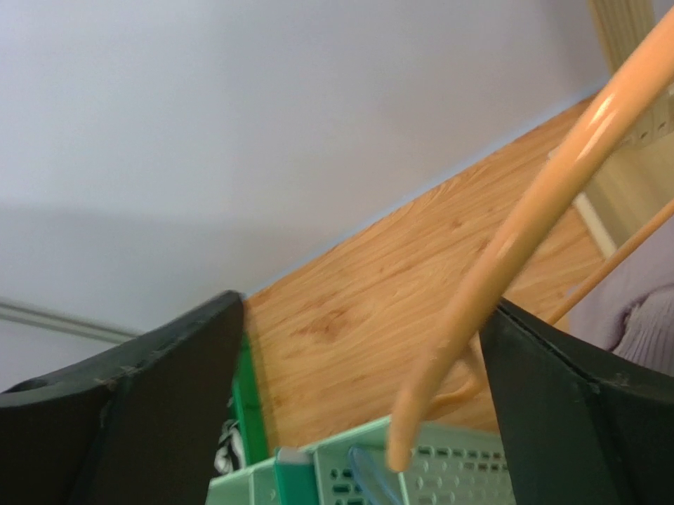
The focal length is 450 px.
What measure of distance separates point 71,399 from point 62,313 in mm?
1024

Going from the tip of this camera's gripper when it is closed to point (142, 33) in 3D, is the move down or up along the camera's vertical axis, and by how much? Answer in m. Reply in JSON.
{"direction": "up", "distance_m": 0.257}

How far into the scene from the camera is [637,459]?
0.060 meters

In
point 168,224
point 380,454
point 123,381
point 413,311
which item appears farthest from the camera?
point 168,224

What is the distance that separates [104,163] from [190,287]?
350 millimetres

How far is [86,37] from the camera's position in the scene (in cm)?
50.1

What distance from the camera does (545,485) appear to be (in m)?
0.092

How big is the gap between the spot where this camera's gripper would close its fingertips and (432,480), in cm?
27.6

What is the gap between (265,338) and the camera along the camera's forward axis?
35.30 inches

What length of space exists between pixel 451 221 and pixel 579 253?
20.2cm

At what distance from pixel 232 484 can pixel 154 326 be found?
653 mm

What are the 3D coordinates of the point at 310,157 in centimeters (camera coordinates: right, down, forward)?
(-3.8, -14.3, 68.1)

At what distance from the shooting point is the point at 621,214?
0.547m

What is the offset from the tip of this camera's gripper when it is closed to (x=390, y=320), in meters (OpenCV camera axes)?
(0.079, 0.093, 0.572)

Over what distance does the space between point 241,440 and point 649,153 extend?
2.418ft

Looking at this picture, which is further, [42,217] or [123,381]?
[42,217]

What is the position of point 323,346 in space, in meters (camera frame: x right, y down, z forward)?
(-0.023, 0.163, 0.792)

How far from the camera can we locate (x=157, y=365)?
0.092m

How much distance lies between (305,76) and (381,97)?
0.356ft

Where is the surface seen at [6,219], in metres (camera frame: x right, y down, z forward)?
(-0.498, -0.049, 0.705)

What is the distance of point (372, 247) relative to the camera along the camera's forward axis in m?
0.802

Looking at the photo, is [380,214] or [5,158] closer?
[5,158]

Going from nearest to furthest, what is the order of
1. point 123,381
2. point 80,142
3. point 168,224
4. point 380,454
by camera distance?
point 123,381
point 380,454
point 80,142
point 168,224

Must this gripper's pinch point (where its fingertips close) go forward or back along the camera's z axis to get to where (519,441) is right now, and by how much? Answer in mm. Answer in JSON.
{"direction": "back", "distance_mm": 41}

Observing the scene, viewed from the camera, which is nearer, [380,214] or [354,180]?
[354,180]

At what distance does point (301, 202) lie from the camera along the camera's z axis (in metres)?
0.762

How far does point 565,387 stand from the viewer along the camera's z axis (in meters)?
0.083
